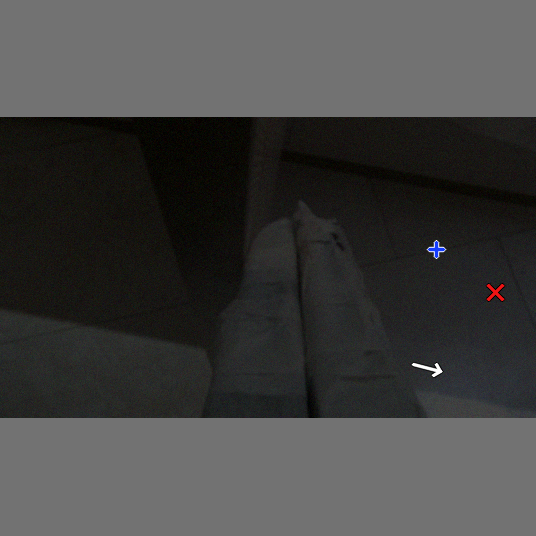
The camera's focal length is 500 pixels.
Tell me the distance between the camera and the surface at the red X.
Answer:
33.3 inches
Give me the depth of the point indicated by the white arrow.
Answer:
31.4 inches
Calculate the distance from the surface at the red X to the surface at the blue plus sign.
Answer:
4.8 inches
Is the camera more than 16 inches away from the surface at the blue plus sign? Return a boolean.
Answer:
true
